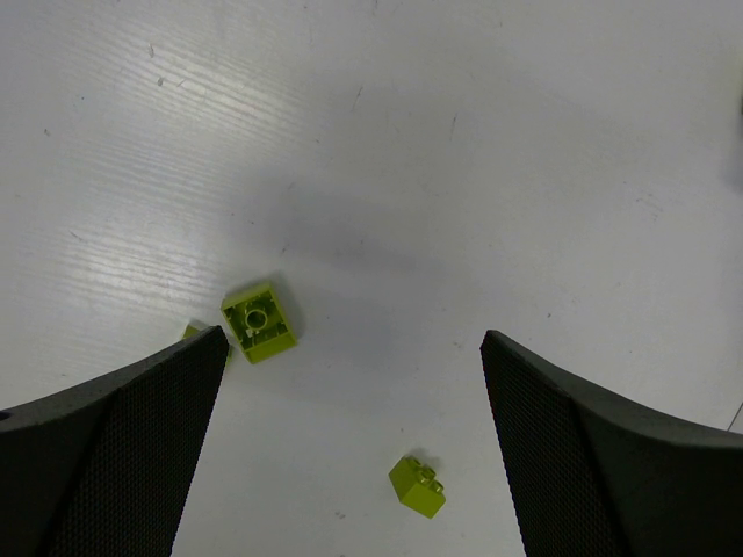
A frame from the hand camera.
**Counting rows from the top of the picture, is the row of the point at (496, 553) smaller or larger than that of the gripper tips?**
Larger.

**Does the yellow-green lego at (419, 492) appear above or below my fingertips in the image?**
Below.

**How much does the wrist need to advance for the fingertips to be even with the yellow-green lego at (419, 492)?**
Roughly 0.008 metres.

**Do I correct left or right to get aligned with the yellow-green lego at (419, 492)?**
Right.

